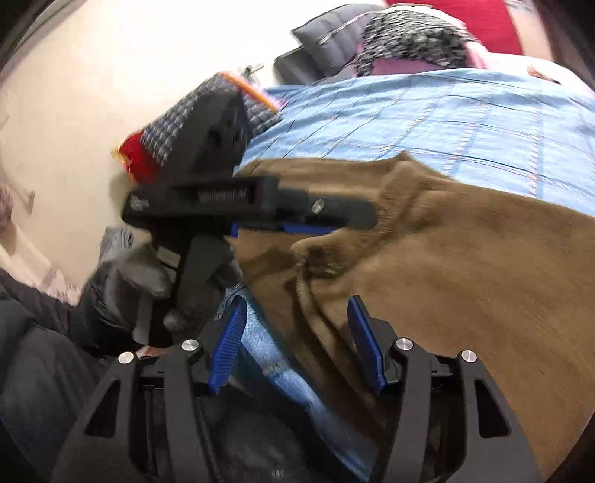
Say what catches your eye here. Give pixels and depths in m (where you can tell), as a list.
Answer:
- leopard-print blanket (409, 37)
- pants (464, 268)
- plaid pillow (178, 123): 0.673 m
- grey cushion (323, 33)

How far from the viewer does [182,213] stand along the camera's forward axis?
12.1 centimetres

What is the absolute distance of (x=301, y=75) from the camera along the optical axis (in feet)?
3.84

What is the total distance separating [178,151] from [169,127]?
0.76 m

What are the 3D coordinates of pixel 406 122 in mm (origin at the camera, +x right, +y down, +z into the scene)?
(236, -257, 396)

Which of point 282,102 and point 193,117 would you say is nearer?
point 193,117

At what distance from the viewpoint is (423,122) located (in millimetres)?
366

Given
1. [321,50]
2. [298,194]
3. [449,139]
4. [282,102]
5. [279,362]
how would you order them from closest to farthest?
[298,194] → [279,362] → [449,139] → [282,102] → [321,50]

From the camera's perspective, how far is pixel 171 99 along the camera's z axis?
36.13 inches

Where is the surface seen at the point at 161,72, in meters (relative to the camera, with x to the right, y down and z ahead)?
(-0.735, -0.940, 0.832)

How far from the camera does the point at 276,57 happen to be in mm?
1132

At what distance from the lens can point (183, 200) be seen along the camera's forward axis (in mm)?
121

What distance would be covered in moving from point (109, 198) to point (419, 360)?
1.27 meters

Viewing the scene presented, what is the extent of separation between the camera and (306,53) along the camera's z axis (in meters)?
1.12

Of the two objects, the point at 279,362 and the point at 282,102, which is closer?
the point at 279,362

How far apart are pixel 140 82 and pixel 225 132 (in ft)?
4.21

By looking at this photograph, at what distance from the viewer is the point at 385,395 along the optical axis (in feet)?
0.21

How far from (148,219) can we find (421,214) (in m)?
0.20
